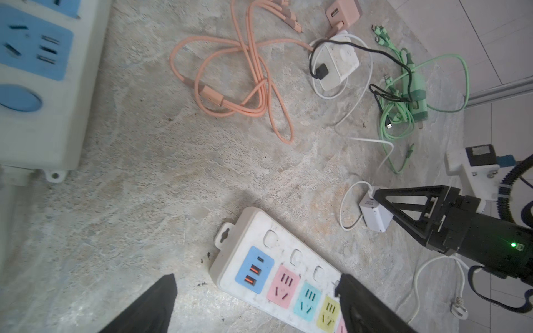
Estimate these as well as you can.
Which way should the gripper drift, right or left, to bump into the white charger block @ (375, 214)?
right

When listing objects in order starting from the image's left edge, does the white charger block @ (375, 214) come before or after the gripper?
after

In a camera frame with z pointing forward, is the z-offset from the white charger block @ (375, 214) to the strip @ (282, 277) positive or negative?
negative

